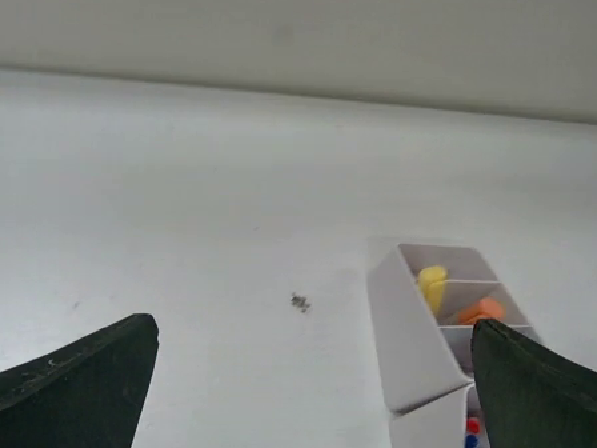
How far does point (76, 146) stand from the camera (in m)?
0.515

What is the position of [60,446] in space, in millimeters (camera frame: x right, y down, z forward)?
(-45, 42, 98)

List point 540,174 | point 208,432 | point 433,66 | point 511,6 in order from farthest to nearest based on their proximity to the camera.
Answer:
point 540,174 > point 433,66 > point 511,6 > point 208,432

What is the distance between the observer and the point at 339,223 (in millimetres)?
558

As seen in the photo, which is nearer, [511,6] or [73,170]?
[73,170]

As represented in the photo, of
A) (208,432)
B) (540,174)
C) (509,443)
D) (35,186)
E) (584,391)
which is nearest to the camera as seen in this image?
(584,391)

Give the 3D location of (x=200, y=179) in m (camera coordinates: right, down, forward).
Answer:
(-0.098, -0.044, 0.536)

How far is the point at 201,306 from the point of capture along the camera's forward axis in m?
0.471

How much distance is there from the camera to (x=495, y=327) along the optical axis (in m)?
0.128

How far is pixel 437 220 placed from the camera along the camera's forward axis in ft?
1.969

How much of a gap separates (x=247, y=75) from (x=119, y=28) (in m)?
0.139

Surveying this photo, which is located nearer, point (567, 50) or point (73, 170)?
point (73, 170)

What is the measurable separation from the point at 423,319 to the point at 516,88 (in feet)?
1.383

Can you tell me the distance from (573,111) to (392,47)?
34.4 centimetres

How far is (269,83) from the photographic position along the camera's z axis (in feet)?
2.001

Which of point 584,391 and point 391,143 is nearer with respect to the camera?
point 584,391

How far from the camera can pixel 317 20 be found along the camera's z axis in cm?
54.2

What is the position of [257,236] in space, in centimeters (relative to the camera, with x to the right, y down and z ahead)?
(-4.0, 1.3, 52.3)

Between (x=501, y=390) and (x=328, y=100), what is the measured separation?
55.6 centimetres

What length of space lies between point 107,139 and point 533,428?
0.504 meters

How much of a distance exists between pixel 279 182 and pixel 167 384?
9.38 inches

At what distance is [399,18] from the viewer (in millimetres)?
554

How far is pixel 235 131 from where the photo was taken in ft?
1.896
